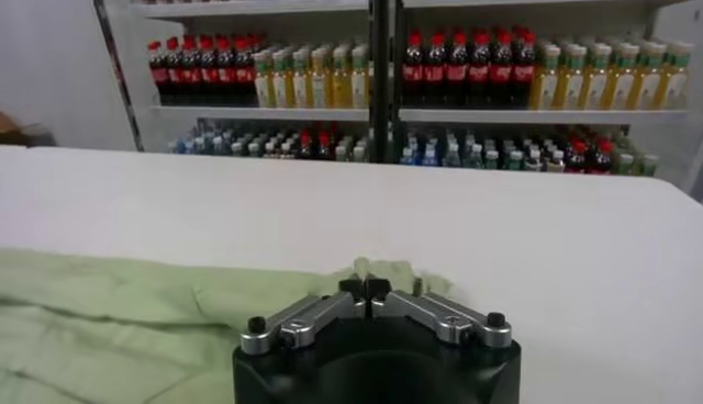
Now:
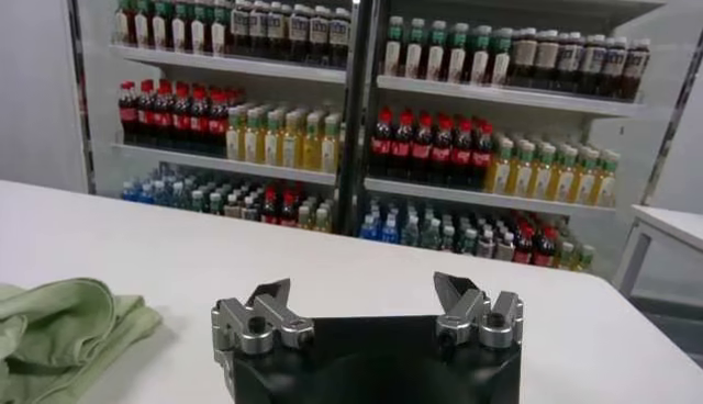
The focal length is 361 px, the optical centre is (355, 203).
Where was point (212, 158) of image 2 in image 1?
[245, 108]
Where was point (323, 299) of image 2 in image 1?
[363, 224]
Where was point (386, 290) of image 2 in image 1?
[426, 211]
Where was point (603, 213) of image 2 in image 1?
[671, 117]
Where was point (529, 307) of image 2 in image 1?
[580, 216]
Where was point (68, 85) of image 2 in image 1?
[103, 52]
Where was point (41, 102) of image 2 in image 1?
[82, 76]
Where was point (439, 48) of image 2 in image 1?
out of view
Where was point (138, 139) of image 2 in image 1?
[174, 99]
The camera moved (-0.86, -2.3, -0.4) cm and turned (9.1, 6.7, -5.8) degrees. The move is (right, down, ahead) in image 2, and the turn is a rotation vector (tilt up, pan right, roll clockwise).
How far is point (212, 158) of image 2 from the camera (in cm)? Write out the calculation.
Match in image 1: (245, 108)
Lens distortion: small
Without the rotation = (245, 108) rotated by (-9.1, -6.7, 5.8) degrees = (209, 152)
Disparity in y = 152 - 158 = -6 px, too small to triangulate
Estimated depth: about 134.8 cm
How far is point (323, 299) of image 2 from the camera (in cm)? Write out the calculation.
Match in image 1: (363, 224)
Lens distortion: small
Without the rotation = (363, 224) rotated by (-9.1, -6.7, 5.8) degrees = (315, 281)
Disparity in y = 281 - 299 = -18 px
Pixels from centre = 281 - 203 = 78 px
Depth = (focal length * move down - pixels from centre * move ahead) / disparity = (361 * (-2.3) - 78 * (-0.4)) / (-18) = (-830.3 - (-31.2)) / (-18) = -799.1 / (-18) = 44.4 cm
